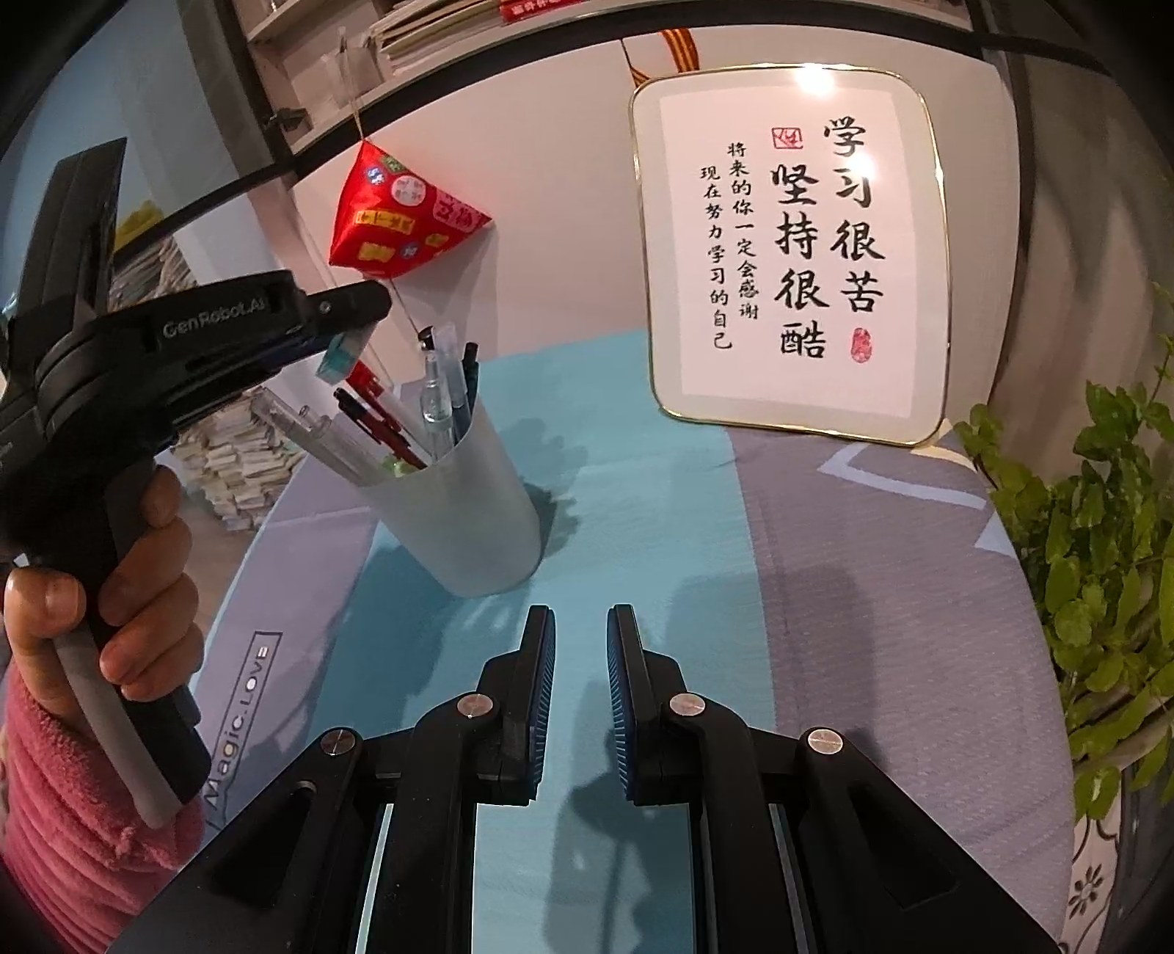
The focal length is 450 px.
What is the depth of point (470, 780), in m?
0.061
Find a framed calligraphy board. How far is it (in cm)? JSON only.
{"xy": [792, 207], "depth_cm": 19.9}
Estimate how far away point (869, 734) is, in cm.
13.8
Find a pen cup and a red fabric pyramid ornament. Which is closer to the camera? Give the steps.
Pen cup: at (462, 514), depth ≈ 20.0 cm
Red fabric pyramid ornament: at (393, 223), depth ≈ 40.9 cm
Comparison: 20.0 < 40.9
Closer to the camera: pen cup
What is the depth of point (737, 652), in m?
0.184
